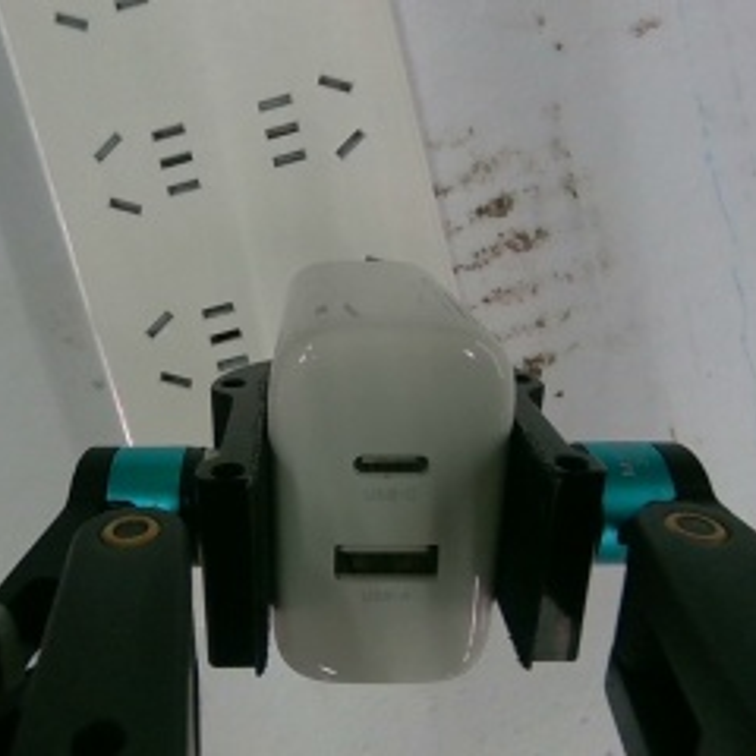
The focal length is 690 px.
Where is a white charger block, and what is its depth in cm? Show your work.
Pixel: (392, 486)
Edges: (275, 472), (505, 472)
Apparent size = 505 − 275 = 230 px
Physical size ≈ 2.9 cm
Distance = focal length × physical size ÷ apparent size = 690 × 2.9 ÷ 230 = 8.7 cm
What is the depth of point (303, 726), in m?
0.21
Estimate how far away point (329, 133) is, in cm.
15.6
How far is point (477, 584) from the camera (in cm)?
8.9
